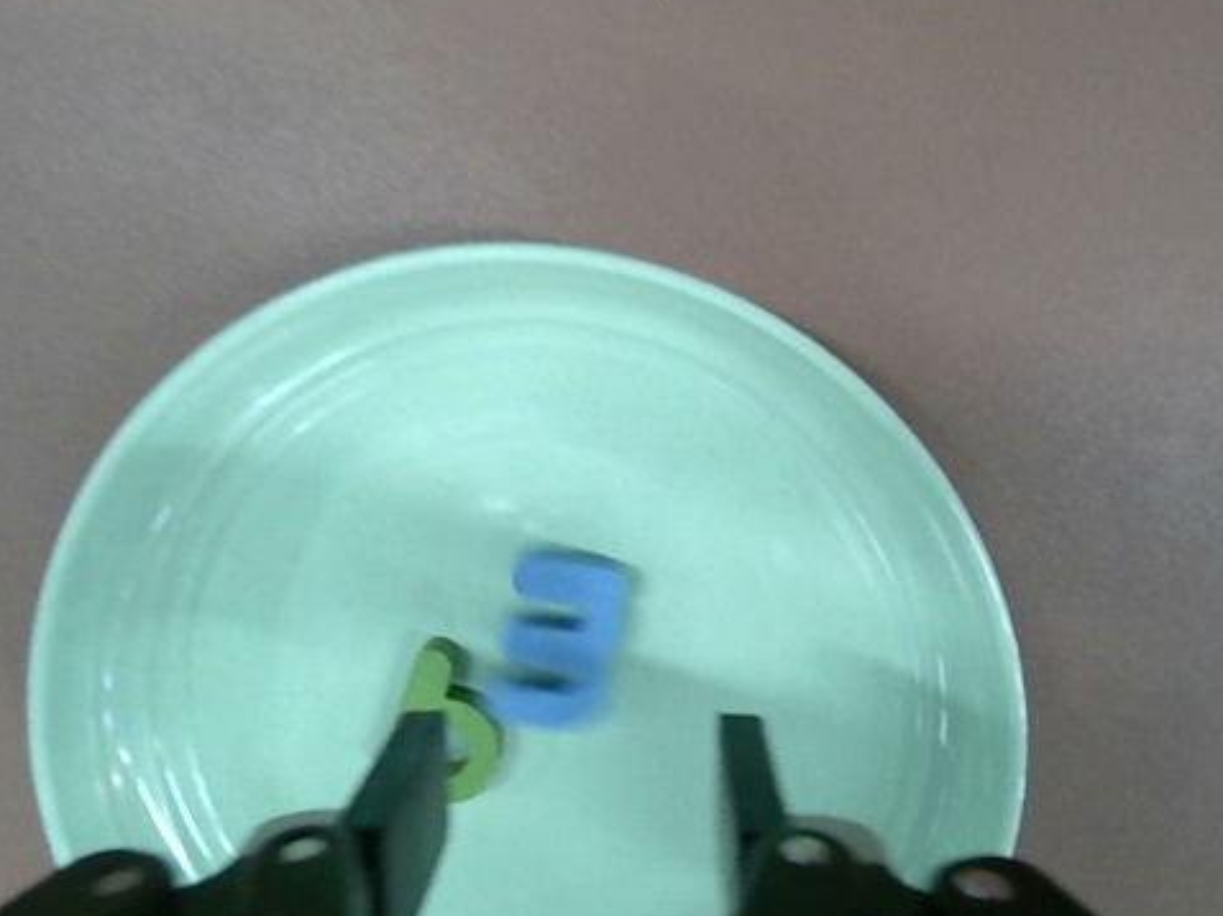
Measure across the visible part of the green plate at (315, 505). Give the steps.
Physical size ≈ 19.3 cm
Edge pixels: (37, 637), (1011, 637)
Size in pixels = 1011 - 37 = 974 px
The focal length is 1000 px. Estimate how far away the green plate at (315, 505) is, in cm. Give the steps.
Depth = focal length · physical size / size in pixels = 1000 · 19.3 / 974 = 19.8 cm
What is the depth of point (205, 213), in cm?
21.4
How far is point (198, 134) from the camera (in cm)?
21.2
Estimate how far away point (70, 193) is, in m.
0.21
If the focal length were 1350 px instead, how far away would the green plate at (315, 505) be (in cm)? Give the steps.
Depth = focal length · physical size / size in pixels = 1350 · 19.3 / 974 = 26.8 cm
